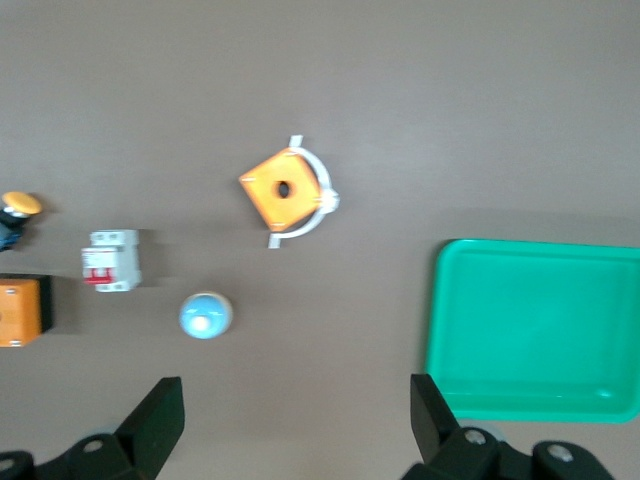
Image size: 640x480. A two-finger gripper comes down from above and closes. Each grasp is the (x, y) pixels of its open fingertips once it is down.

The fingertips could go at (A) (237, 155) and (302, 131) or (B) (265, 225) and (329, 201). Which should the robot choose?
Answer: B

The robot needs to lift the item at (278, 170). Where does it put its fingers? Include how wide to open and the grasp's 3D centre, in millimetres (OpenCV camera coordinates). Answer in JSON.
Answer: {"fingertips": [[255, 208], [315, 171]], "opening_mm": 90, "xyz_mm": [-47, -66, 494]}

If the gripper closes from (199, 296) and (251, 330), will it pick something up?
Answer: No

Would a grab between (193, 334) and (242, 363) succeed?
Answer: No

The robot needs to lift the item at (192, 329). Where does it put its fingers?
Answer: [[182, 295], [234, 329]]

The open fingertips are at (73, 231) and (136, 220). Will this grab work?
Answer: No

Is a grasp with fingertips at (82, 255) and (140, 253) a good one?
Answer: Yes

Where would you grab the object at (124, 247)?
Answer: [[79, 266], [143, 256]]

